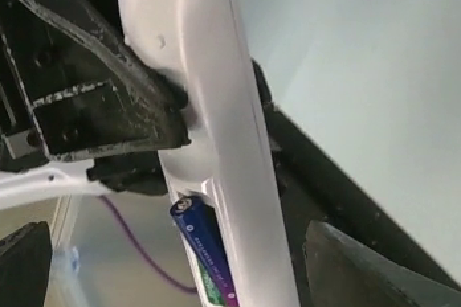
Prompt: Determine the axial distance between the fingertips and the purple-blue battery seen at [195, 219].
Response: About 0.8cm

